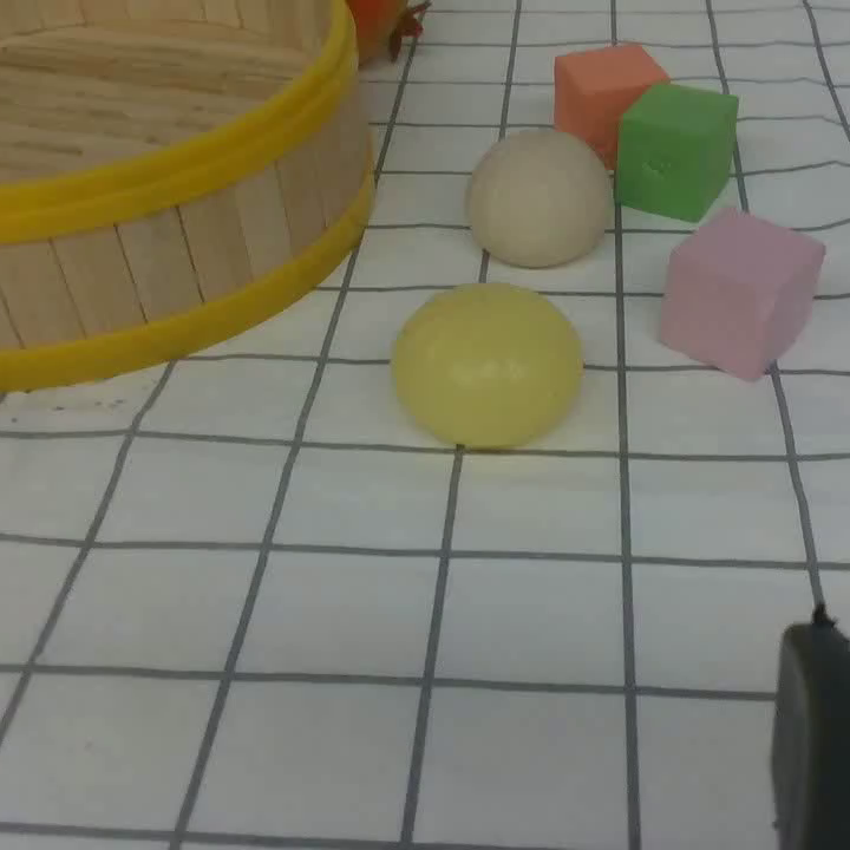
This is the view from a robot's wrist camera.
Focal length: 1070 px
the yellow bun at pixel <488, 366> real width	5.4 cm
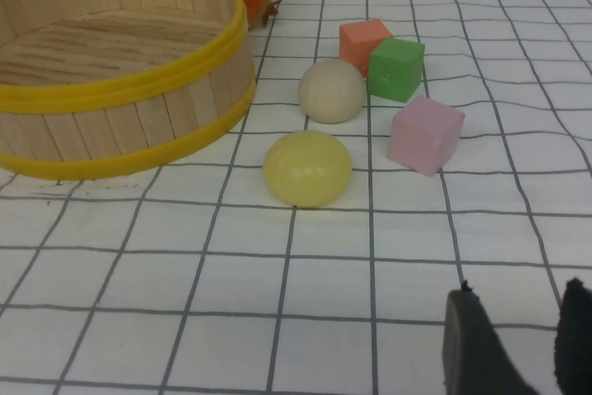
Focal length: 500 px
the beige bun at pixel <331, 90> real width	5.0 cm
